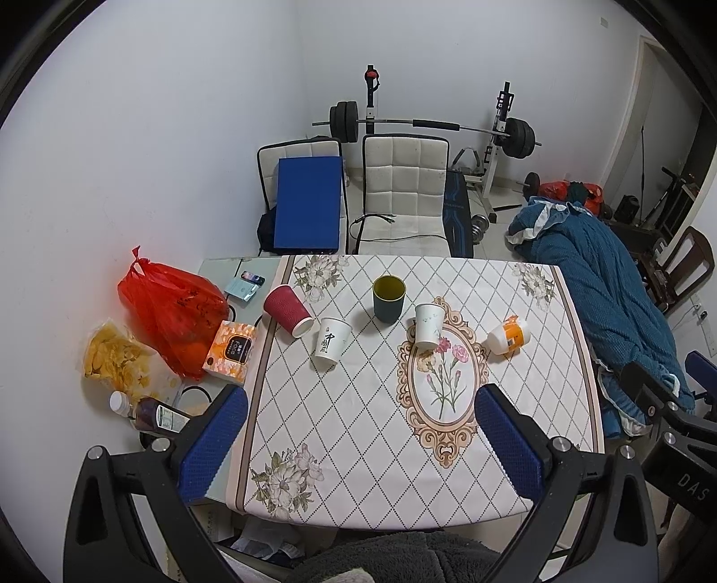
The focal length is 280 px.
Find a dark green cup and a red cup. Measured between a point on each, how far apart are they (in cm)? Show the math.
Dark green cup: at (389, 290), depth ≈ 62.5 cm
Red cup: at (282, 304), depth ≈ 61.3 cm
Gap across the image ≈ 24.7 cm
Depth gap = 62.5 − 61.3 = 1.2 cm
Total distance = √(gap across the image² + depth gap²) = √(24.7² + 1.2²) = 24.7 cm
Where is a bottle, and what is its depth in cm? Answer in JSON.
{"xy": [150, 415], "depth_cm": 37.3}
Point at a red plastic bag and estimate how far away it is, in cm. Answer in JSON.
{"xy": [180, 310], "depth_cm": 53.2}
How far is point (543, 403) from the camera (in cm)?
51.5
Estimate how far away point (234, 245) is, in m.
1.030
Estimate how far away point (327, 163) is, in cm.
110.3
